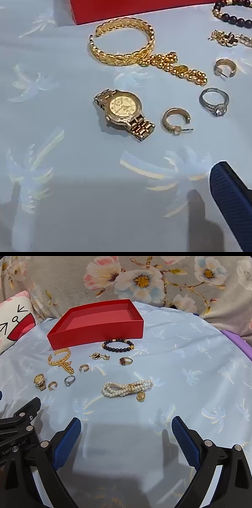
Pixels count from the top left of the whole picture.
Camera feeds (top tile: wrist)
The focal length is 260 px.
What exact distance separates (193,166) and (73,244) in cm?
7.7

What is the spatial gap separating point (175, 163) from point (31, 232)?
0.088m

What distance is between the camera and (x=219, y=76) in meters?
0.186

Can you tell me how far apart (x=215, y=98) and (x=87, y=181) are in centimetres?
10.1

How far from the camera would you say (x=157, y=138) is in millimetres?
158

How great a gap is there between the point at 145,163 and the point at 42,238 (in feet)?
0.230

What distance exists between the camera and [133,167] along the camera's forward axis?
0.147 m

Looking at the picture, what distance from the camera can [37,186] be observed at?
14.3 cm

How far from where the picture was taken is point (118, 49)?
212 mm

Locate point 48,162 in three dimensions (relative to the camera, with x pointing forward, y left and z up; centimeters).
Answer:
(15.2, 4.6, -2.3)

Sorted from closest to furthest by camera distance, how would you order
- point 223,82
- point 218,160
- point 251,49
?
point 218,160, point 223,82, point 251,49

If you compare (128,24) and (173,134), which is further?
(128,24)

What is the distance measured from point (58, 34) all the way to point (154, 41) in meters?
0.093

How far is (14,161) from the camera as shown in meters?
0.153

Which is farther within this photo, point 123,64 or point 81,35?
point 81,35

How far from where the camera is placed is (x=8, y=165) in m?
0.151

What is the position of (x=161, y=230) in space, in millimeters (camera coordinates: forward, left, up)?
(125, -18, -53)

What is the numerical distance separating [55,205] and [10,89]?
10.6 cm

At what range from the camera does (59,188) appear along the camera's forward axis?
5.57 inches

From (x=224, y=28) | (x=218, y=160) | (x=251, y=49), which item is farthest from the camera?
(x=224, y=28)

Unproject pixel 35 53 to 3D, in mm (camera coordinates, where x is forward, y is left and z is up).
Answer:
(217, 81, 64)

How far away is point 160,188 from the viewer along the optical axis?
13.9 cm

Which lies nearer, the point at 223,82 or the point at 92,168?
the point at 92,168
